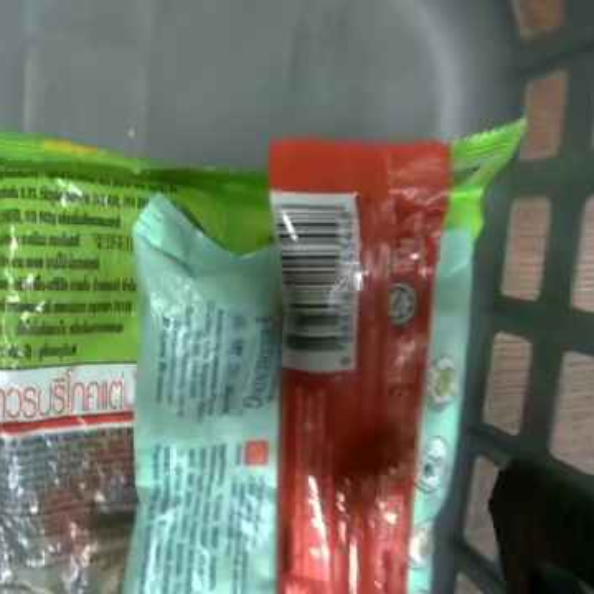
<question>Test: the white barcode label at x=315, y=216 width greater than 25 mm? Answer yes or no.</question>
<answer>No.</answer>
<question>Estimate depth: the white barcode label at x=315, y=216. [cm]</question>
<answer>Around 9.7 cm.</answer>
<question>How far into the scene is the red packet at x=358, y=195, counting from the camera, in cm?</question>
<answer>Around 9.8 cm.</answer>
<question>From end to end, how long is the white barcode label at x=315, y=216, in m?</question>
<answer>Around 0.033 m.</answer>
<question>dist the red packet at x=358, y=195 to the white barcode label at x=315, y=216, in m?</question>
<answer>Around 0.009 m.</answer>
